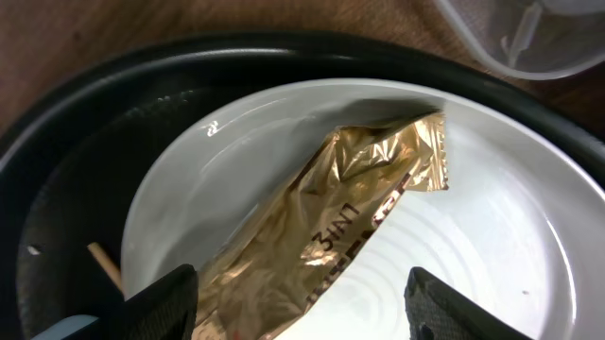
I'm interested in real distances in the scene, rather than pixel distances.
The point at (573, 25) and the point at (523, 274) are 3.3 inches apart.
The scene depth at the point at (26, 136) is 5.1 inches.
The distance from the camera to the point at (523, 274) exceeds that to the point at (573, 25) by 1.0 inches.
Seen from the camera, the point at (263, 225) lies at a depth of 4.4 inches.
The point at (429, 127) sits 3.8 inches from the camera.
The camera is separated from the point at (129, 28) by 4.9 inches.
